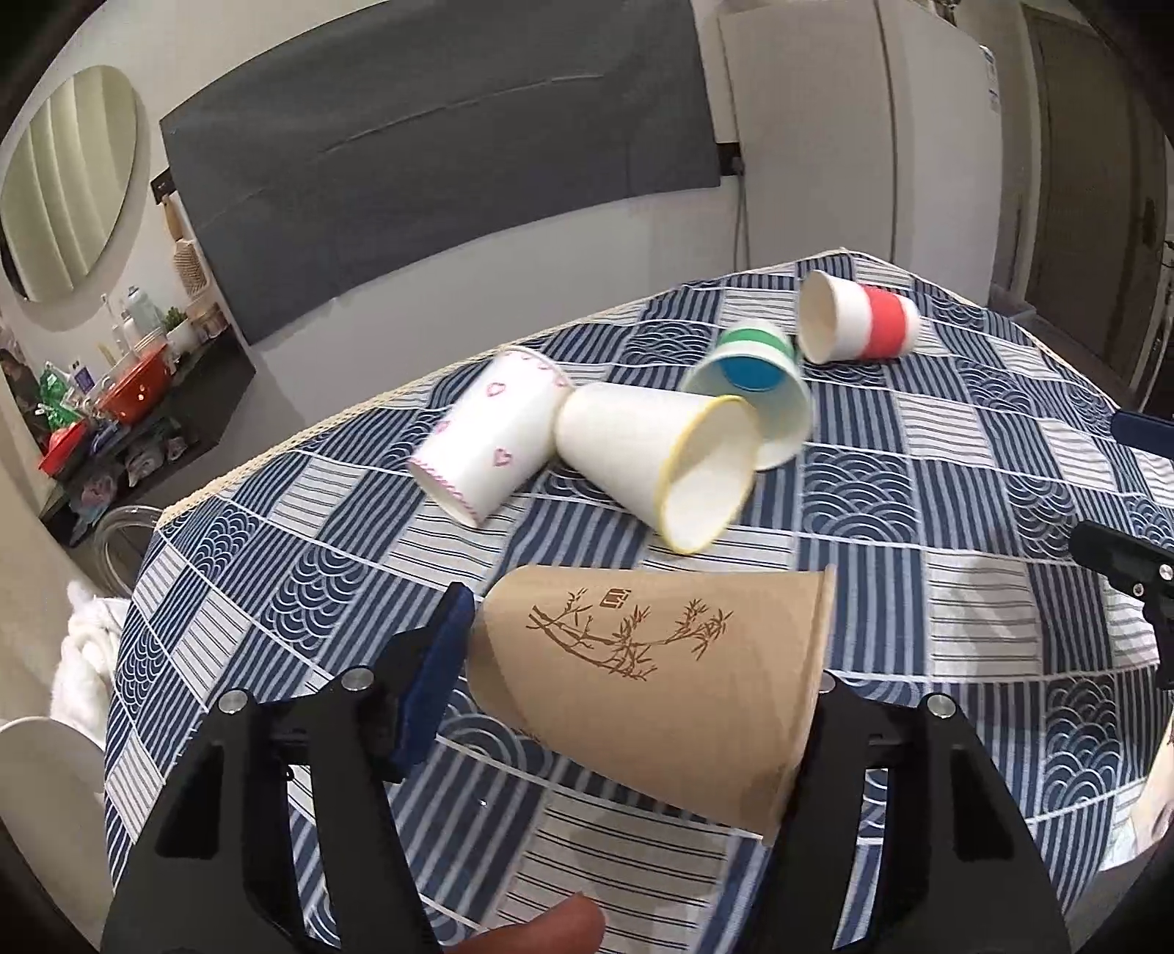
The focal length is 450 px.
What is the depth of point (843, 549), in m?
0.200
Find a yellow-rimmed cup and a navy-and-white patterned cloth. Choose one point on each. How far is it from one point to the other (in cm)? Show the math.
Yellow-rimmed cup: pixel (674, 455), depth ≈ 17.6 cm
Navy-and-white patterned cloth: pixel (943, 478), depth ≈ 21.3 cm
Gap in the image plane ≈ 18.6 cm
Depth gap = 21.3 - 17.6 = 3.7 cm
Distance = √(gap in the image plane² + depth gap²) = √(18.6² + 3.7²) = 19.0 cm
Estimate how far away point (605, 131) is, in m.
0.750
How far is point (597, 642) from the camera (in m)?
0.092
